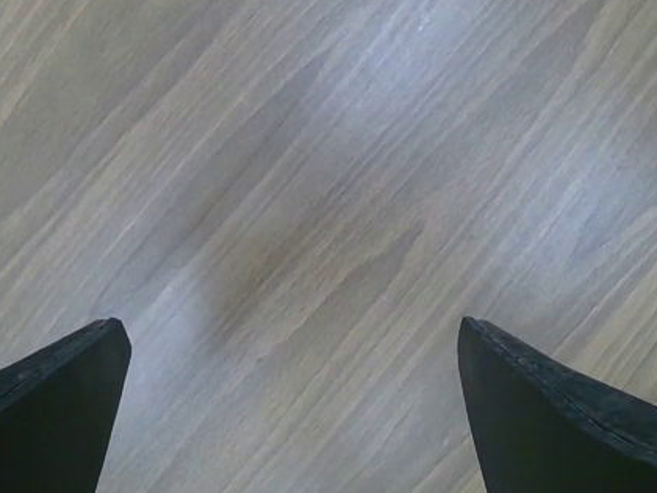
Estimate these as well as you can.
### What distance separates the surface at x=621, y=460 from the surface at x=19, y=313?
25.7 cm.

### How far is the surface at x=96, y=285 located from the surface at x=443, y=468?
17.7 cm.

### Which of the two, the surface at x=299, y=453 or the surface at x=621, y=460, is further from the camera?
The surface at x=299, y=453.

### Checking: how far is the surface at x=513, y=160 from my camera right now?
27.4 cm.

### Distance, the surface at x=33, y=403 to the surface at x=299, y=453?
19.1 cm.

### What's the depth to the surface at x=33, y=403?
10.0 cm.

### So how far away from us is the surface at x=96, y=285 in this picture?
26.5 cm.

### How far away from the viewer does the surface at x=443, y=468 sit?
27.9 cm.

